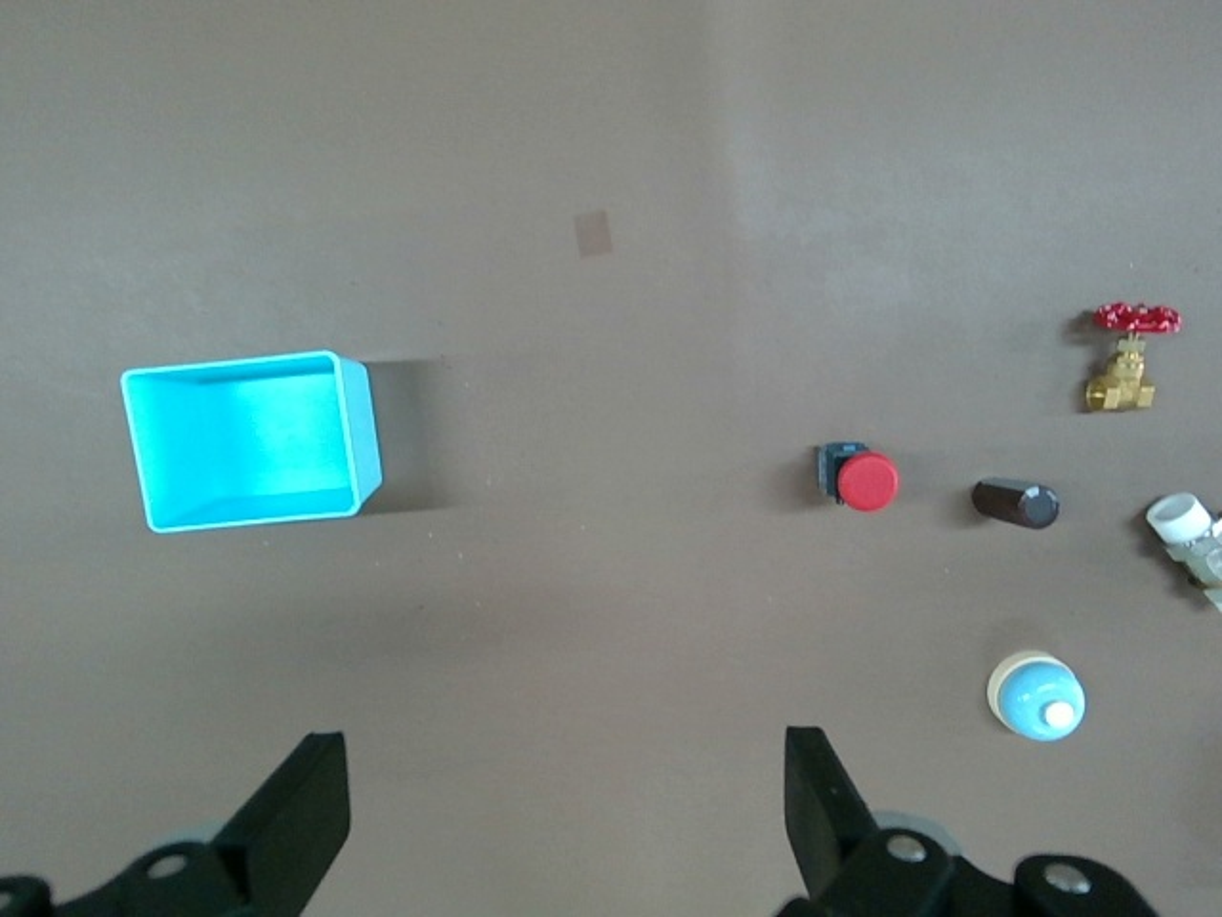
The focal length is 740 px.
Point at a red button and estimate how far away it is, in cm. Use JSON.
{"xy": [867, 482], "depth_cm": 47.2}
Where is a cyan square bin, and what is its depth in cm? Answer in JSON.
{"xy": [256, 440], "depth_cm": 55.3}
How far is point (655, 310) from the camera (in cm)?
53.3
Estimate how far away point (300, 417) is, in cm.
54.9
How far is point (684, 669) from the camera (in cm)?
57.3
